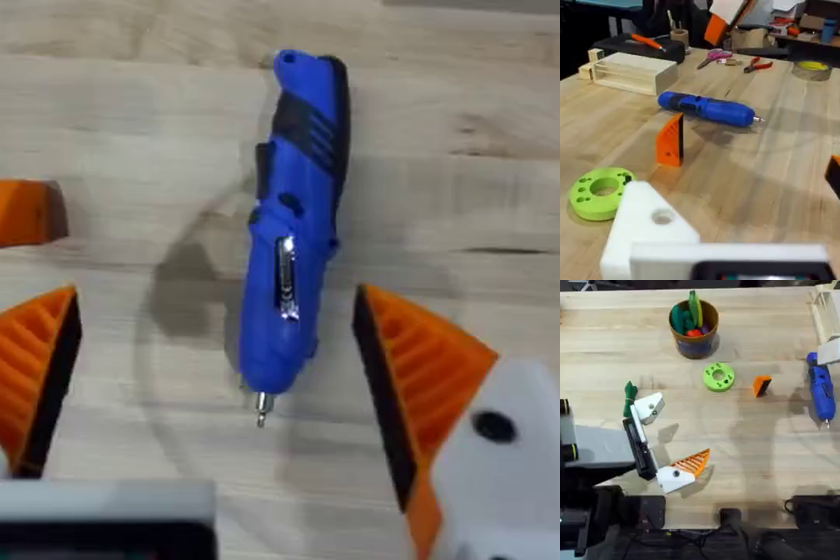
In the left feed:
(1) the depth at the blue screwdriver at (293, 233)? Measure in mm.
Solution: 329 millimetres
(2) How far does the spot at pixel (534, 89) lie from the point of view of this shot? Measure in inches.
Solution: 14.7 inches
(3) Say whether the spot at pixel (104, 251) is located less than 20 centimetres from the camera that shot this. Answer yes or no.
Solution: no
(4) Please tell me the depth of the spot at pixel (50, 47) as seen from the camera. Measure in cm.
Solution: 34.8 centimetres
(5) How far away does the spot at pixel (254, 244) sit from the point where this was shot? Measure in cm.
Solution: 33.7 centimetres
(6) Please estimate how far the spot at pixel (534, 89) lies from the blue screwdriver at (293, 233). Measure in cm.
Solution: 17.9 centimetres
